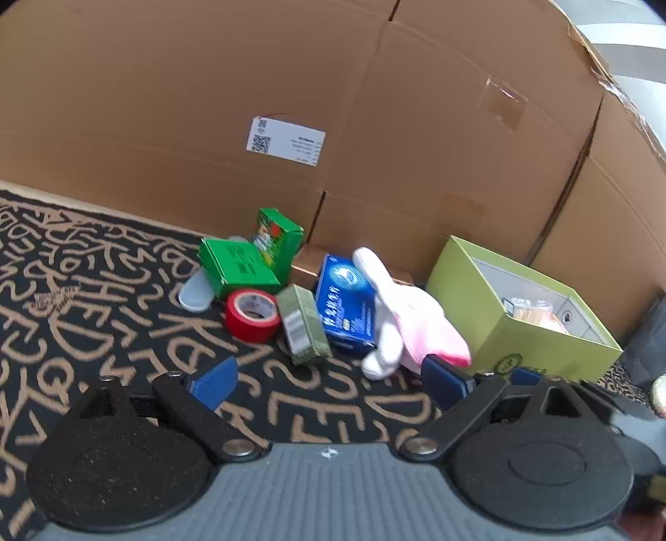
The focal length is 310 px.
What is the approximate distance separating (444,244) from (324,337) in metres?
0.24

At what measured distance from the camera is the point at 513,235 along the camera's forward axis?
0.39 m

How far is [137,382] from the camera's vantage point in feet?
0.54

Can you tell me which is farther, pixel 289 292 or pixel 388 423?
pixel 289 292

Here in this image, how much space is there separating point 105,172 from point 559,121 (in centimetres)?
60.2

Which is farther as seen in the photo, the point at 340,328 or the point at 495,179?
the point at 495,179

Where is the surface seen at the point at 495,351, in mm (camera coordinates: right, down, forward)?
(158, 66, 257)

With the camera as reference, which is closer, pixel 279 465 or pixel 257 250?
pixel 279 465

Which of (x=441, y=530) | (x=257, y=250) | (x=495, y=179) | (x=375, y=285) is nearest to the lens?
(x=441, y=530)

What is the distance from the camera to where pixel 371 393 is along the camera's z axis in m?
0.23

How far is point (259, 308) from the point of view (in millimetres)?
249

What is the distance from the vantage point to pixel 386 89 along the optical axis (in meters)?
0.28

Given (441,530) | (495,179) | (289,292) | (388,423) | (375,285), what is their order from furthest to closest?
1. (495,179)
2. (375,285)
3. (289,292)
4. (388,423)
5. (441,530)

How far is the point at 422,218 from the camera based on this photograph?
0.37 metres

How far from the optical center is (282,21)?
0.23 m

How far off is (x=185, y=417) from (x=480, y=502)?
0.07 metres

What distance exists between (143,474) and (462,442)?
6.9 centimetres

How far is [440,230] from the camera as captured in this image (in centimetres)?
37.8

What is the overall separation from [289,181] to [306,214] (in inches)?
1.79

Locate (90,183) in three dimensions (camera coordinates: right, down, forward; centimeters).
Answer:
(-31.0, -12.9, 30.0)

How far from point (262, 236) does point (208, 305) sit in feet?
0.32

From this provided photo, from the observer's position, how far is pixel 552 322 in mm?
351

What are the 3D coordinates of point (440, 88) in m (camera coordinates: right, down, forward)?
(0.124, -0.216, 0.278)
